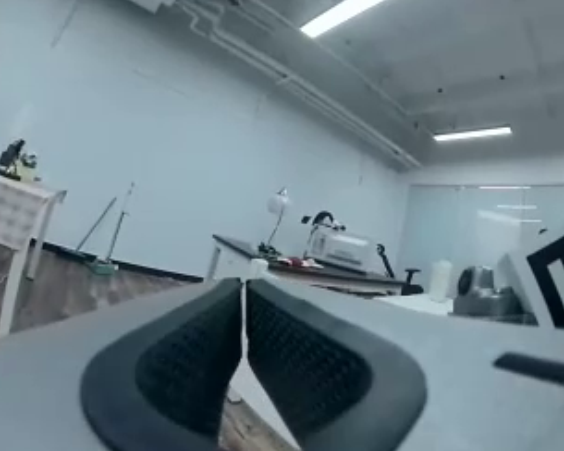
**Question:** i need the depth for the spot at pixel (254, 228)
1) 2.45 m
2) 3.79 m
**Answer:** 2) 3.79 m

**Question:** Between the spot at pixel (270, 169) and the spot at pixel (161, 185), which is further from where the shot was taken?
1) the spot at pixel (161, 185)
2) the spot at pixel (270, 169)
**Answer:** 2) the spot at pixel (270, 169)

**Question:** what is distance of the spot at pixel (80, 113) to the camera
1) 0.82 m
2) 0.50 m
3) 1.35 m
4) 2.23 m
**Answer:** 4) 2.23 m

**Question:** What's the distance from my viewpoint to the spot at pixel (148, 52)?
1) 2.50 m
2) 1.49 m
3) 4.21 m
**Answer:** 1) 2.50 m

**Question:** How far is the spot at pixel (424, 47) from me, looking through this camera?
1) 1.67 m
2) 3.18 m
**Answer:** 2) 3.18 m

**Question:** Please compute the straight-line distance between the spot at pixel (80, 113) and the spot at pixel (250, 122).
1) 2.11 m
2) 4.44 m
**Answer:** 1) 2.11 m

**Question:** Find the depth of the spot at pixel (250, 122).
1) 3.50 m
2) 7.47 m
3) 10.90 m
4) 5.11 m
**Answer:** 1) 3.50 m

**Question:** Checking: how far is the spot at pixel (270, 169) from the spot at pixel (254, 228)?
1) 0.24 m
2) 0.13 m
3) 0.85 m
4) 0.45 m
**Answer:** 3) 0.85 m

